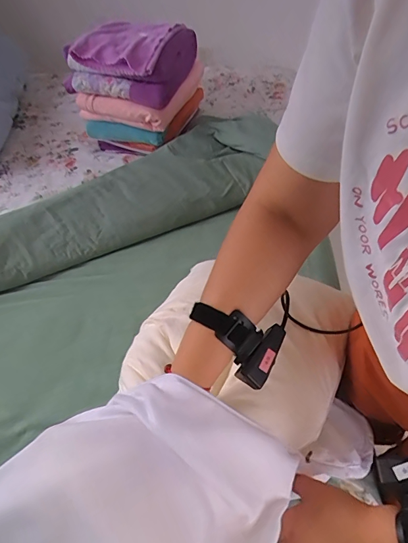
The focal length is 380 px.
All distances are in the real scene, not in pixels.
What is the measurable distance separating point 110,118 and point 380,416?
3.154ft

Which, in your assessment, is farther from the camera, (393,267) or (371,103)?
(393,267)

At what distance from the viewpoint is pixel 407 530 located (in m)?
0.33

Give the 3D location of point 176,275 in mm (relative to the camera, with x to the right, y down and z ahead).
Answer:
(-63, 10, 876)

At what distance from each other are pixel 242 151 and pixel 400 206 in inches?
33.94

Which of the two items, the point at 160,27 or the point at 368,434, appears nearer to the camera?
the point at 368,434

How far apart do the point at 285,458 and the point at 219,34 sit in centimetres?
152.6

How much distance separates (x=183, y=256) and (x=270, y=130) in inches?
20.12

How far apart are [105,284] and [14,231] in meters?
0.25

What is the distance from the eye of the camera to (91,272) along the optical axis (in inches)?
34.76

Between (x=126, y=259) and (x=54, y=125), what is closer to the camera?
(x=126, y=259)

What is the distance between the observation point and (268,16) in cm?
162.0

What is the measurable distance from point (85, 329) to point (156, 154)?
1.747 ft

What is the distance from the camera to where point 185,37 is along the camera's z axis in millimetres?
1122

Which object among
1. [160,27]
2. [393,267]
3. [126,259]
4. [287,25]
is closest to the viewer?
[393,267]

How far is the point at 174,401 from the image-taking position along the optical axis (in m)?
0.37

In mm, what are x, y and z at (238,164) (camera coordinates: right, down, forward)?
(94, -291, 1021)

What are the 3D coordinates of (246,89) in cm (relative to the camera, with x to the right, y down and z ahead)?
(15.3, -66.0, 136.3)

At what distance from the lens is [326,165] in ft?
1.02

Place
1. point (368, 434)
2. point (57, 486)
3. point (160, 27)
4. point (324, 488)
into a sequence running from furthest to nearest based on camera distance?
point (160, 27)
point (368, 434)
point (324, 488)
point (57, 486)

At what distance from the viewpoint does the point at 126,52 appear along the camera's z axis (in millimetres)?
965

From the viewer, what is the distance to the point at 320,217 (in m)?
0.36

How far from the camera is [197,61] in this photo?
3.821ft
